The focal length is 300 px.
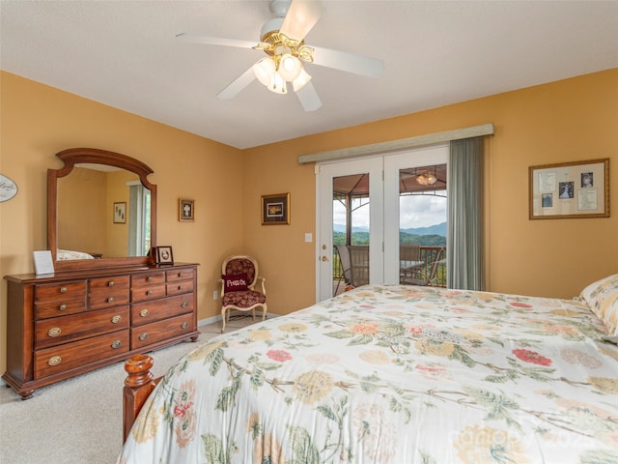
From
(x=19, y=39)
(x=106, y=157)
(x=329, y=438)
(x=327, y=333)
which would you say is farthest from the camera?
(x=106, y=157)

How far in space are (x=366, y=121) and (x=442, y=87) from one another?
1.01 meters

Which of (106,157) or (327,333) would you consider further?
(106,157)

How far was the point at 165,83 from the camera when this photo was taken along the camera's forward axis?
2.72m

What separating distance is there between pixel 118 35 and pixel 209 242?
268 centimetres

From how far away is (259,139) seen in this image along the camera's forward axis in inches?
171

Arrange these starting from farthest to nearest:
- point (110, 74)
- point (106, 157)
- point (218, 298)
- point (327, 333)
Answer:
1. point (218, 298)
2. point (106, 157)
3. point (110, 74)
4. point (327, 333)

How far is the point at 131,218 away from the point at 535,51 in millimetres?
4001

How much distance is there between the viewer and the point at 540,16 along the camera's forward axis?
1.89m

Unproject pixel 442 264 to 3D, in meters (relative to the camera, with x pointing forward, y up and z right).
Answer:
(3.25, -0.35, 1.45)

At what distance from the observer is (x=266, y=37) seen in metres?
1.72

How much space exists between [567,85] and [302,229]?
310 cm

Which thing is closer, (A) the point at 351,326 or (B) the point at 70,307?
(A) the point at 351,326

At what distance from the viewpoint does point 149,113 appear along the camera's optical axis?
3.40 meters

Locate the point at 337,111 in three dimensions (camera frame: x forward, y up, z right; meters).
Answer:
(3.35, 1.34, 0.32)

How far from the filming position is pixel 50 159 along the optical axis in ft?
9.12

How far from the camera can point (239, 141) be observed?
4.42 meters

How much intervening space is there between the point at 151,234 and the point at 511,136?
12.9ft

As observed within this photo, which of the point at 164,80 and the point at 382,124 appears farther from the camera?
the point at 382,124

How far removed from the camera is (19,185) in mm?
2588

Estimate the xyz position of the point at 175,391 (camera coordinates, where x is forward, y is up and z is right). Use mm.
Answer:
(1075, -569, -479)

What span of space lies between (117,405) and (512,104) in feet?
13.8

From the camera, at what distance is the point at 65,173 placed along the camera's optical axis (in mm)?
2809
